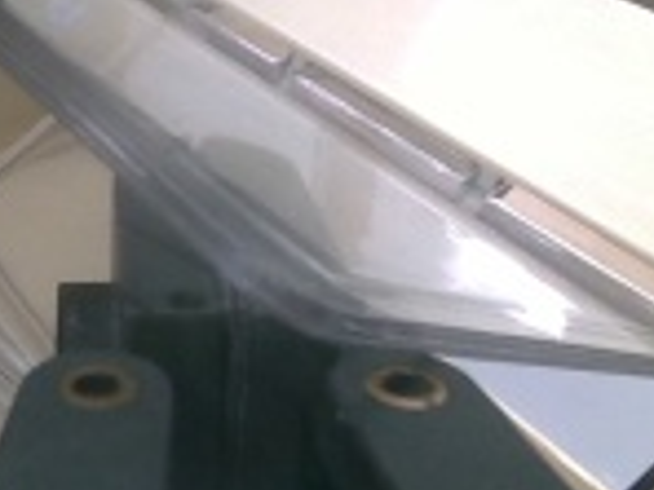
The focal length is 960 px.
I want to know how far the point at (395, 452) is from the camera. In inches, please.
about 2.6 in
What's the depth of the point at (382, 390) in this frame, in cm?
about 7.5 cm
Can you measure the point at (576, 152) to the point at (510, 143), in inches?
about 0.4 in
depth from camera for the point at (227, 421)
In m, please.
about 0.082 m
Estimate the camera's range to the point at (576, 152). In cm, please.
about 15.6 cm
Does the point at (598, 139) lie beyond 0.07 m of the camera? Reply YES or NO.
YES
